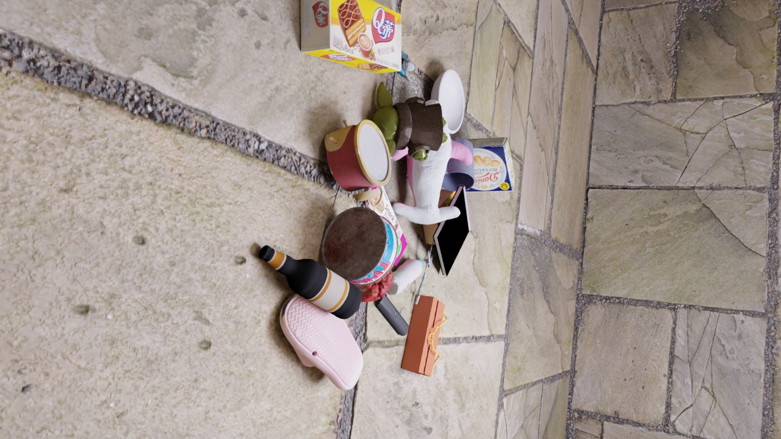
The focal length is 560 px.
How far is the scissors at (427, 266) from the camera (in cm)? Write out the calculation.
Edge pixels: (432, 244), (416, 304)
Real span across the line of sight: about 14.4 cm
Span in the image = sqrt((432 - 416)^2 + (304 - 244)^2) = 62 px
Depth = focal length * real span / span in the image = 560 * 14.4 / 62 = 130.1 cm
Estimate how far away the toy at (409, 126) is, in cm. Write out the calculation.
Edge pixels: (374, 112), (447, 139)
Real span across the line of sight: about 15.3 cm
Span in the image = sqrt((447 - 374)^2 + (139 - 112)^2) = 78 px
Depth = focal length * real span / span in the image = 560 * 15.3 / 78 = 109.8 cm
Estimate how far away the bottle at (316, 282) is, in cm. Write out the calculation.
Edge pixels: (260, 250), (359, 309)
Real span across the line of sight: about 18.1 cm
Span in the image = sqrt((359 - 260)^2 + (309 - 250)^2) = 115 px
Depth = focal length * real span / span in the image = 560 * 18.1 / 115 = 88.1 cm
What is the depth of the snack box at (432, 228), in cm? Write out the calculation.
Edge pixels: (447, 190), (425, 242)
Real span across the line of sight: about 13.8 cm
Span in the image = sqrt((447 - 425)^2 + (242 - 190)^2) = 56 px
Depth = focal length * real span / span in the image = 560 * 13.8 / 56 = 138.0 cm
